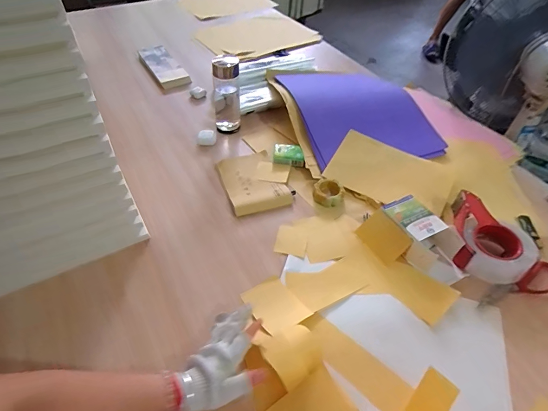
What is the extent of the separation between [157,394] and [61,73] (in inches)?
16.98

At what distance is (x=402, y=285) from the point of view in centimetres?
66.2

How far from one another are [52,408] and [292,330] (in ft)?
1.08

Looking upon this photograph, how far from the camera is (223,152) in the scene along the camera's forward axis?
0.94m

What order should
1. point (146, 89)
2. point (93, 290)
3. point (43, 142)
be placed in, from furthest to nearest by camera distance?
1. point (146, 89)
2. point (93, 290)
3. point (43, 142)

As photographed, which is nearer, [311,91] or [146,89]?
[311,91]

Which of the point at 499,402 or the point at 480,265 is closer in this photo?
the point at 499,402

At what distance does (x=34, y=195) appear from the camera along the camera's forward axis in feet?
1.71

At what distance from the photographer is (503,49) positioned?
2.01 metres

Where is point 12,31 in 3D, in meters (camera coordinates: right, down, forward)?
(-0.305, -0.203, 0.396)

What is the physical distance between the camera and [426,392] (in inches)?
19.74

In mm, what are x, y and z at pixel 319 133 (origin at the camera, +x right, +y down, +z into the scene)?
(111, -179, 890)

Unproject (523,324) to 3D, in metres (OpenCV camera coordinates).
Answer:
(0.423, 0.204, 0.631)

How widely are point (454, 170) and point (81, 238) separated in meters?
0.82

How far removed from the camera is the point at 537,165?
2.14 meters

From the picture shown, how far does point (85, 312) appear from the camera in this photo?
59.5cm

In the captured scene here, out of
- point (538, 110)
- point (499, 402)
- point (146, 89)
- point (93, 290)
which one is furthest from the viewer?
point (146, 89)

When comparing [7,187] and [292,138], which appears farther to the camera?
[292,138]

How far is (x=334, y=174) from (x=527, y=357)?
19.11 inches

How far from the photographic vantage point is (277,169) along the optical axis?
2.803 feet

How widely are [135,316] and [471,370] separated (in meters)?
0.56

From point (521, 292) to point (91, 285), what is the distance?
2.547 feet

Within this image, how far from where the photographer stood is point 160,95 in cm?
109.1
